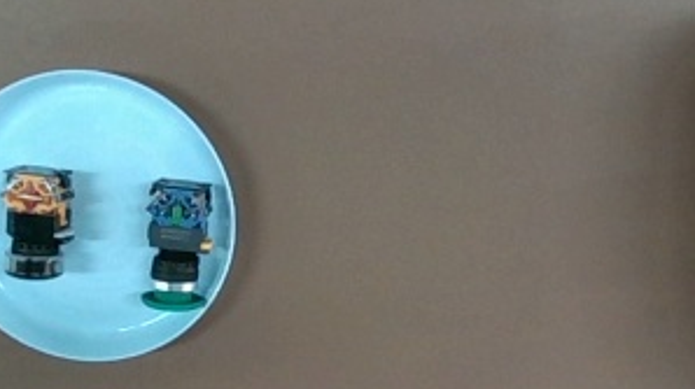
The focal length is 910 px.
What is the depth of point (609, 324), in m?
0.586
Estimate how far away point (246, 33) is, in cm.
54.9
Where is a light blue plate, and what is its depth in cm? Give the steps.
Pixel: (96, 124)
Opposite edges: (87, 71), (87, 359)
Size in pixels = 359 - 71 = 288 px
Actual size ≈ 18.3 cm
Distance = focal length × actual size / size in pixels = 910 × 18.3 / 288 = 57.8 cm
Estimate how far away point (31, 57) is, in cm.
55.3
